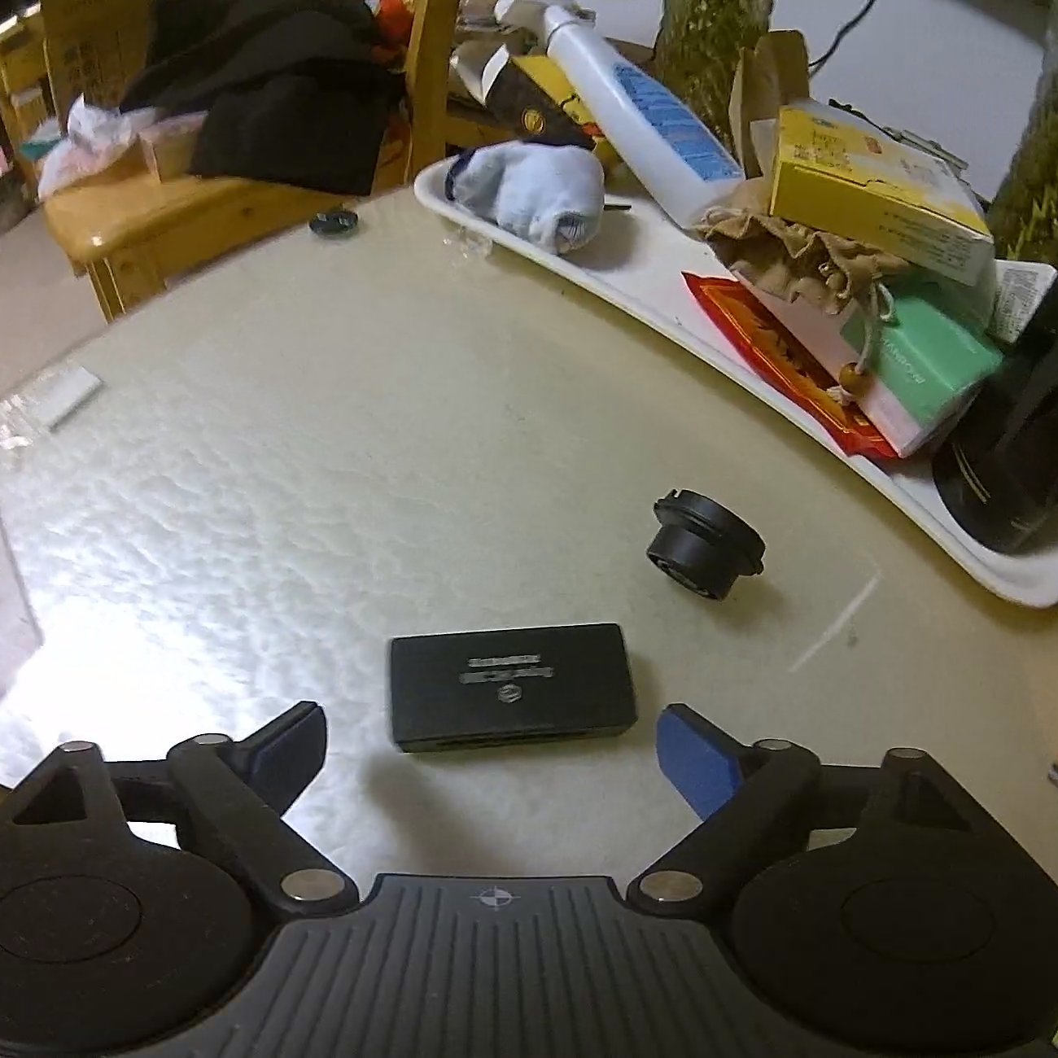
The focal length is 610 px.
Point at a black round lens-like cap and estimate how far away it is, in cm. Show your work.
Pixel: (706, 550)
Edges: (653, 509), (742, 576)
Apparent size = sqrt((742 - 653)^2 + (576 - 509)^2) = 111 px
Actual size: about 3.5 cm
Distance = focal length * actual size / apparent size = 610 * 3.5 / 111 = 19.2 cm
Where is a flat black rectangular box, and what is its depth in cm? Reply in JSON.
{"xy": [512, 684], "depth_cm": 16.4}
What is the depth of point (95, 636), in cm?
18.6
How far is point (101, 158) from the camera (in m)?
0.43
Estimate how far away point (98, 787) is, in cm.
6.8
